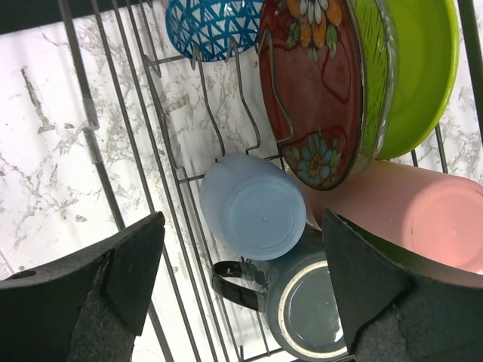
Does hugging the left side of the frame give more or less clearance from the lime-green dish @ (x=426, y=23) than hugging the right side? more
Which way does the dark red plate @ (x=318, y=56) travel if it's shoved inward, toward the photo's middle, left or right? left
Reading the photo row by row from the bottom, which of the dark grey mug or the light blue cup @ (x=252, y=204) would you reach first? the dark grey mug
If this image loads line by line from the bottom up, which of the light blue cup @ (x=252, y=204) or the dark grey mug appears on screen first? the dark grey mug
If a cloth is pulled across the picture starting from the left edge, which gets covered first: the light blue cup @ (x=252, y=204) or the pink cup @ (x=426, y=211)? the light blue cup
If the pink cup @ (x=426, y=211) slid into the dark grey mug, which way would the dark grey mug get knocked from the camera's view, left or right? left
